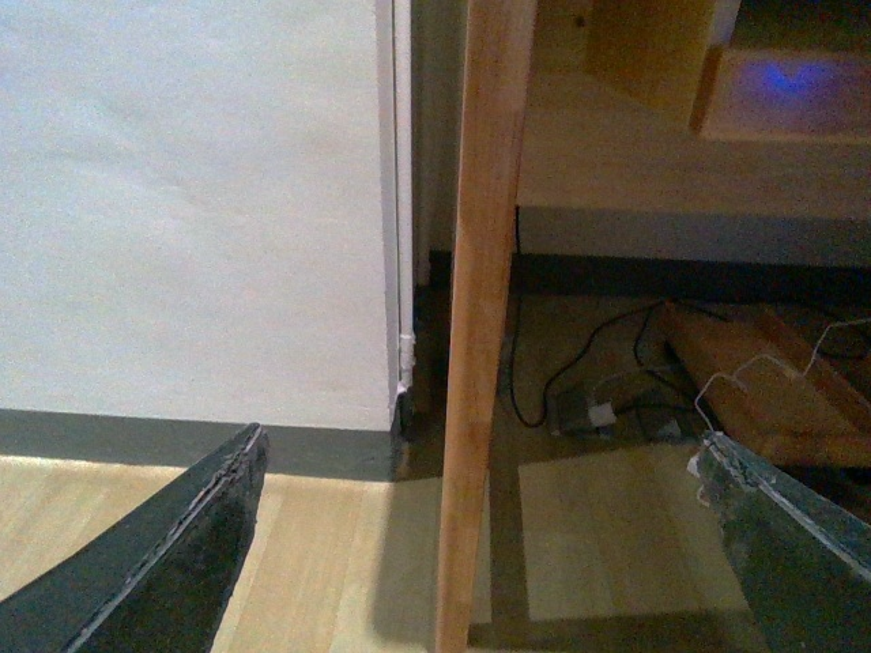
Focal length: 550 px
distance camera the desk leg
A rough figure will do. Say it as you would aloud.
ten inches
For alignment with the desk leg, is a rightward move of the end effector required?
yep
I'd like to know the vertical offset, gripper frame, from my fingers' line to the desk leg. A rough figure will do. Say it as you would aloud.
up by three inches
